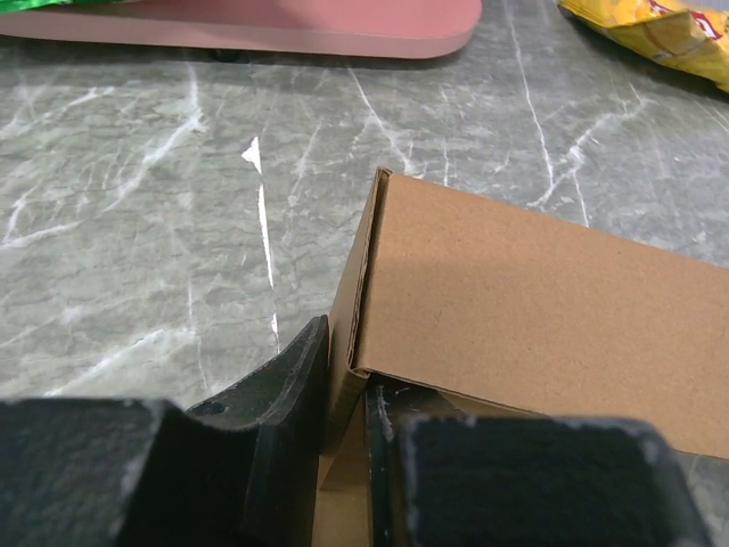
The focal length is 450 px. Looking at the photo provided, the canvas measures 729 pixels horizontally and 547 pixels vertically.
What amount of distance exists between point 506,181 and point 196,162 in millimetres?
190

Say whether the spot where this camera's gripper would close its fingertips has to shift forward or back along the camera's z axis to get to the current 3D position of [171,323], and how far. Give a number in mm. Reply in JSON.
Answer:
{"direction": "forward", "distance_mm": 38}

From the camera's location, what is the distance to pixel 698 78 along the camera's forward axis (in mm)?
452

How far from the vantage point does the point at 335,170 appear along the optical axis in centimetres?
25.9

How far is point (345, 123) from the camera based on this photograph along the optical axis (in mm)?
282

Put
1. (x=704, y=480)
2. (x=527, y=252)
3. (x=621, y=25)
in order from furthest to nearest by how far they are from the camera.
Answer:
(x=621, y=25) > (x=704, y=480) > (x=527, y=252)

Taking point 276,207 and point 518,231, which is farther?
point 276,207

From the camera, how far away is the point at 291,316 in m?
0.202

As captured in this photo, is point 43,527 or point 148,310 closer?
point 43,527

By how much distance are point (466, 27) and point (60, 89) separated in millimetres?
272

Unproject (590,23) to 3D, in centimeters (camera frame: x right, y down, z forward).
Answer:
(21.6, -24.0, 41.9)

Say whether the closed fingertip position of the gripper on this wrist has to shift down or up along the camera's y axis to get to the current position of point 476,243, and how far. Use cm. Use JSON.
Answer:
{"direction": "up", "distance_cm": 2.6}

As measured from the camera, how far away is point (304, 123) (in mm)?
273

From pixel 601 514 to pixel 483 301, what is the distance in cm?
7.6

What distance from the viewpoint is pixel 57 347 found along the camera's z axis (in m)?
0.172

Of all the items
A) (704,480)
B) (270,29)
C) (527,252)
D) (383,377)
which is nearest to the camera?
(383,377)

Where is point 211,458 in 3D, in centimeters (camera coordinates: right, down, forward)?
(-1.5, 1.9, 4.5)

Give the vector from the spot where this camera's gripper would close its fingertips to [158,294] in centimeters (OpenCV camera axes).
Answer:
(-8.3, -1.0, 4.4)

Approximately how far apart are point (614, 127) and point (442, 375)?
0.358m

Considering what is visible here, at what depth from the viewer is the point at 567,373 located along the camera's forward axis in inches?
3.90

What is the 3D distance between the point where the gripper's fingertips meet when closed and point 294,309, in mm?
61

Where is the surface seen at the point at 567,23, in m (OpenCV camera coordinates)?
(0.207, -0.256, 0.446)

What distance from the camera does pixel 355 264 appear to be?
0.381 feet

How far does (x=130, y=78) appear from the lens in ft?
0.849

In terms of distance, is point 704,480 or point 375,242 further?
point 704,480

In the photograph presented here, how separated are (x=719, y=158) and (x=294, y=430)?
45.0cm

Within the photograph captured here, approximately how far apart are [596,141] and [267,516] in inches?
14.42
